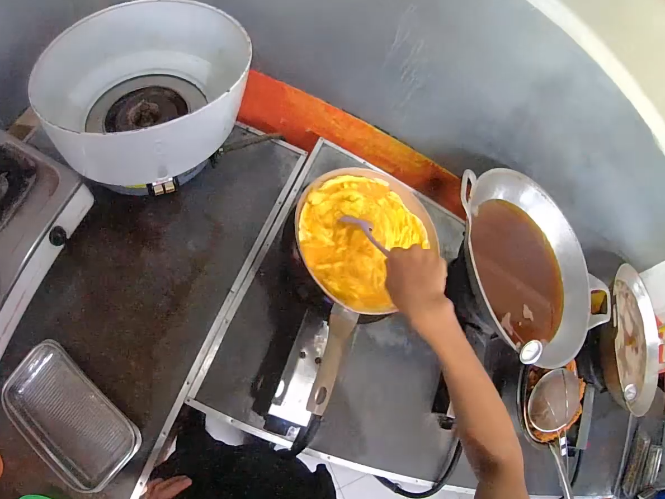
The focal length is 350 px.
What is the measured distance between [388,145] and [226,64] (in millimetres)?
566

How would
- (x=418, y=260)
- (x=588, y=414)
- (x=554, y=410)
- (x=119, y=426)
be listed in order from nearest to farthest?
(x=418, y=260), (x=119, y=426), (x=554, y=410), (x=588, y=414)

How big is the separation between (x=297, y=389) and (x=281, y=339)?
0.422 ft

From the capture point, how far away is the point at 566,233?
84.3cm

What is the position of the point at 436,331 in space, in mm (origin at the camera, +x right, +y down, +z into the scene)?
(131, 100, 406)

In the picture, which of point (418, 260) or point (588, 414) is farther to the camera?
point (588, 414)

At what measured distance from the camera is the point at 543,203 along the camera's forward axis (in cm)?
84.5

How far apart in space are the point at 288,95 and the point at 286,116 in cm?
8.7

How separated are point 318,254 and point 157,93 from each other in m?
0.593

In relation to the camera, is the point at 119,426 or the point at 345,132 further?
the point at 345,132

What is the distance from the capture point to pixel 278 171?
0.905m

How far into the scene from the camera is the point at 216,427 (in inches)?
24.00

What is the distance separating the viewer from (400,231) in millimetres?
718

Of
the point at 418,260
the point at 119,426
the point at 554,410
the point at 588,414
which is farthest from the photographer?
the point at 588,414

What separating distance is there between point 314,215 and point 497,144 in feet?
2.285

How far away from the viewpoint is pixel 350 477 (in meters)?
1.362

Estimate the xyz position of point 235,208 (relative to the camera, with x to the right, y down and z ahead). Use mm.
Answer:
(-237, -101, 818)

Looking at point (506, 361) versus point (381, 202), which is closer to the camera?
point (381, 202)

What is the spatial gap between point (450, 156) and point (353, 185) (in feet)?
1.685

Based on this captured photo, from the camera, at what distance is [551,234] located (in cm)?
85.9

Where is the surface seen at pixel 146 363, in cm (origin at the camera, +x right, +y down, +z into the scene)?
(-38.0, 24.2, 61.3)

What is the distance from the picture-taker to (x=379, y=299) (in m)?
0.652

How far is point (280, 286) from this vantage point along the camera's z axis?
780 millimetres
